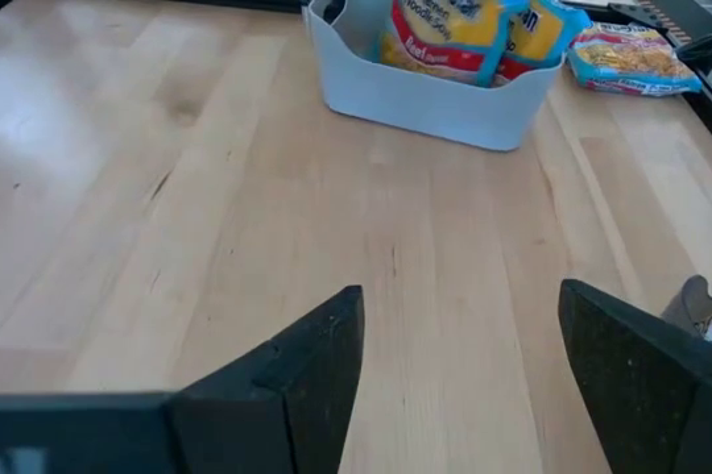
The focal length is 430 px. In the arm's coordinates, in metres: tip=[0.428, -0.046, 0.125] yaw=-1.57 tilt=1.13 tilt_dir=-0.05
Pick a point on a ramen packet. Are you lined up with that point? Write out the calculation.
Ramen packet: at (445, 34)
Spot straight below the gripper: (403, 465)
Error right in the picture ≈ 0.016 m
Error up in the picture ≈ 0.281 m
Picture right, in the arm's axes = (cos(yaw), sin(yaw)) = (cos(-1.57), sin(-1.57)) = (0.001, -1.000)
Picture up, in the arm's axes = (-sin(yaw), cos(yaw)) = (1.000, 0.001)
Move = error right · picture right + error up · picture up = 0.016 · (0.001, -1.000) + 0.281 · (1.000, 0.001) = (0.281, -0.016) m
Goal = tip + move = (0.428, -0.046) + (0.281, -0.016) = (0.709, -0.062) m
Length of the move = √(0.281² + (-0.016)²) = 0.281 m
Lined up (within 0.02 m)? 0.281 ≥ 0.02, so no
